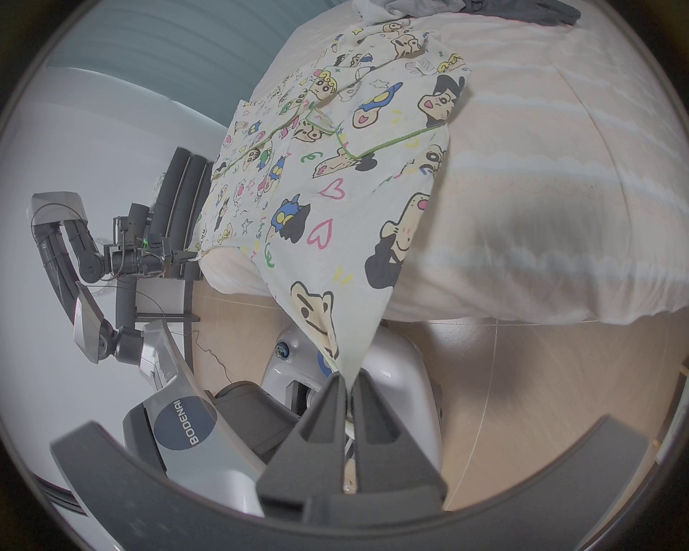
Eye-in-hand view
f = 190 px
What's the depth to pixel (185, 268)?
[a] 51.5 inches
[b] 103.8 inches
a
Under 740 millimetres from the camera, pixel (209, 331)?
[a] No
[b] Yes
a
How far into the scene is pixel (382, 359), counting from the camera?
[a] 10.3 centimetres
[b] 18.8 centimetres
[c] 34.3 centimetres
c
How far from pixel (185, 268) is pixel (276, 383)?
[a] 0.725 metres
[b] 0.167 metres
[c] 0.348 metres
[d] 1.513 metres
d
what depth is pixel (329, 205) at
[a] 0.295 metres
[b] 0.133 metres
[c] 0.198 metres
b
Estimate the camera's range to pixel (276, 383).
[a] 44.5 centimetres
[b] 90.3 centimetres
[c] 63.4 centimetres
a
